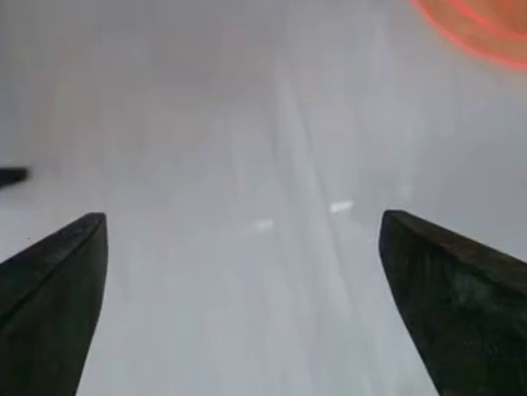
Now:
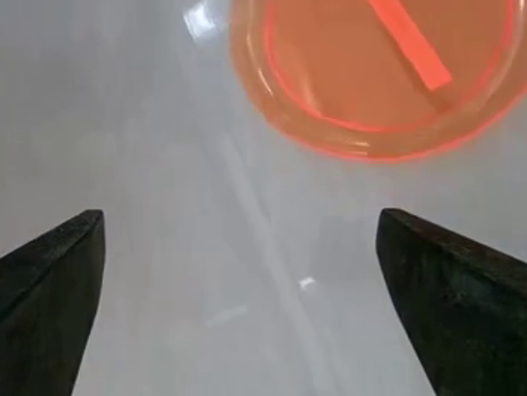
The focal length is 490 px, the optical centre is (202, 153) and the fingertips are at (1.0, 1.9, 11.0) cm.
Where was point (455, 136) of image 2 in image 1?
out of view
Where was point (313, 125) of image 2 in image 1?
[471, 25]
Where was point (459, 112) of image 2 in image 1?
out of view
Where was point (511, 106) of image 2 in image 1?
out of view
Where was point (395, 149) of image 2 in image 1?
out of view
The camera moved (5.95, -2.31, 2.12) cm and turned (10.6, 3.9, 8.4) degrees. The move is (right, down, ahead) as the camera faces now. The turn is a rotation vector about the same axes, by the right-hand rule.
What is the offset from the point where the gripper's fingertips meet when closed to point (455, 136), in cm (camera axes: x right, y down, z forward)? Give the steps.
Match in image 1: out of view, so can't triangulate
Depth by eye ≈ 22.2 cm
Right of the camera = (x − centre x) × depth / focal length = (455 − 202) × 22.2 / 490 = 11.5 cm
Down from the camera = (y − centre y) × depth / focal length = (136 − 153) × 22.2 / 490 = -0.8 cm
Offset = (right, down, depth) − fingertips = (11.5, -0.8, 22.2) − (1.0, 1.9, 11.0) = (10.5, -2.7, 11.2) cm
Between the fingers? no
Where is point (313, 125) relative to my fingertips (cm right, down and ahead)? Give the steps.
Match in image 1: (471, 25)
Lens distortion: small
With the camera's turn undone = (471, 25) rotated by (-10.6, -3.9, -8.4) degrees = (407, 88)
Parallax in x = 407 − 313 = 94 px
Pixels from centre = 407 − 202 = 205 px
Depth = (focal length × move right − pixels from centre × move ahead) / parallax = (490 × 5.95 − 205 × 2.12) / 94 = (2915.5 − 434.6) / 94 = 2480.9 / 94 = 26.4 cm
Right of the camera = (x − centre x) × depth / focal length = (313 − 202) × 26.4 / 490 = 6.0 cm
Down from the camera = (y − centre y) × depth / focal length = (125 − 153) × 26.4 / 490 = -1.5 cm
Offset = (right, down, depth) − fingertips = (6.0, -1.5, 26.4) − (1.0, 1.9, 11.0) = (5.0, -3.4, 15.4) cm
Between the fingers? no
